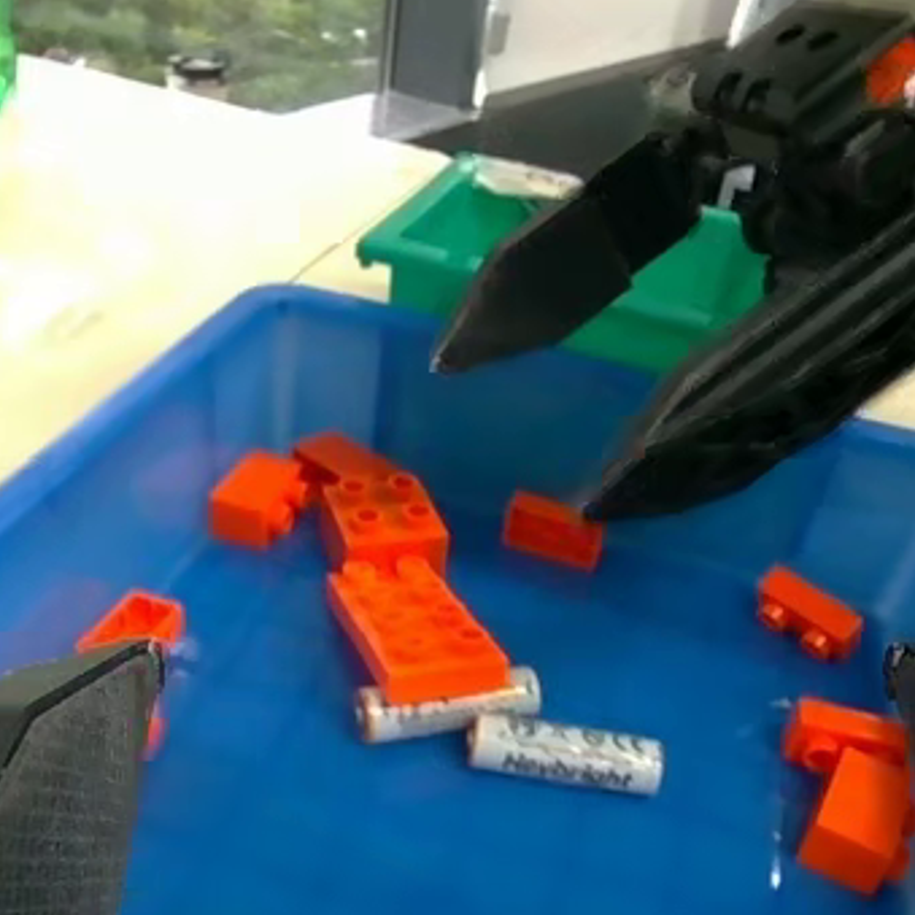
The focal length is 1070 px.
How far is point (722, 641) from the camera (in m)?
0.312
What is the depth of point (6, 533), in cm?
22.7
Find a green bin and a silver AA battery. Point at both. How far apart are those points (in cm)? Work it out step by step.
Green bin: at (449, 211), depth ≈ 40.4 cm
Silver AA battery: at (511, 743), depth ≈ 25.5 cm
Offset in the image plane ≈ 18.3 cm
Depth offset = 40.4 - 25.5 = 14.9 cm
Straight-line distance = sqrt(offset in the image plane^2 + depth offset^2) = sqrt(18.3^2 + 14.9^2) = 23.6 cm
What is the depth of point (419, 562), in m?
0.302
